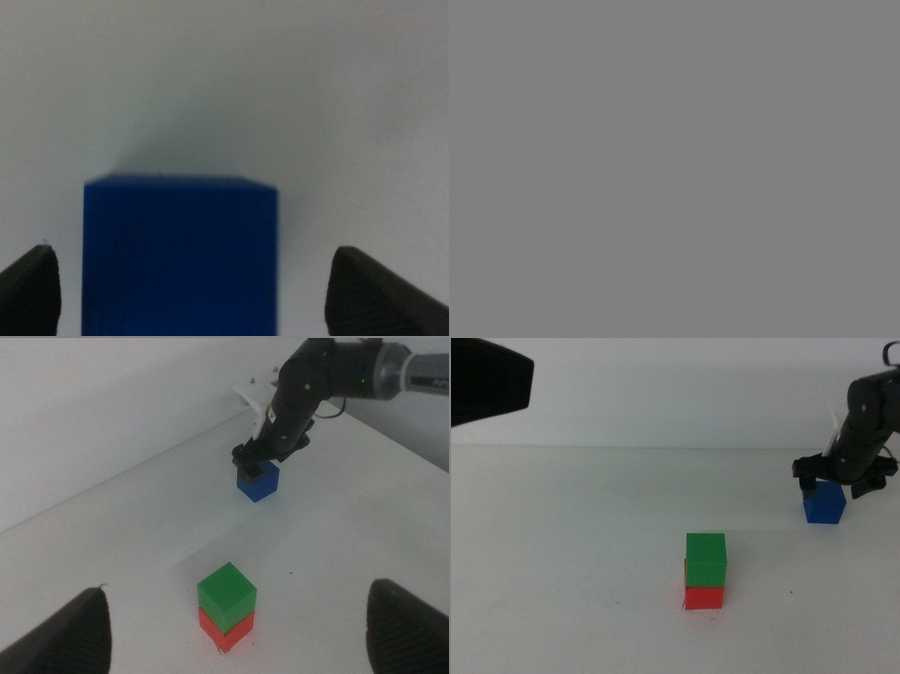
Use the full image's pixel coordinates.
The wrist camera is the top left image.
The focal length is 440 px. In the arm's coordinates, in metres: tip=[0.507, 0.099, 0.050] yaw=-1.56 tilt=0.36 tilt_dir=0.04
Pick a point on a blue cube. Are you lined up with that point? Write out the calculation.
Blue cube: pixel (180, 257)
Spot straight below the gripper: (192, 276)
Error right in the image ≈ -0.003 m
Error up in the image ≈ 0.006 m
Image right, in the arm's axes = (cos(yaw), sin(yaw)) = (cos(-1.56), sin(-1.56)) = (0.011, -1.000)
Image up, in the arm's axes = (-sin(yaw), cos(yaw)) = (1.000, 0.011)
Move = error right · image right + error up · image up = -0.003 · (0.011, -1.000) + 0.006 · (1.000, 0.011) = (0.006, 0.003) m
New position = tip + move = (0.507, 0.099) + (0.006, 0.003) = (0.513, 0.102) m
Length of the move = √(0.006² + 0.003²) = 0.007 m
Lined up (within 0.02 m)? 0.007 < 0.02, so yes
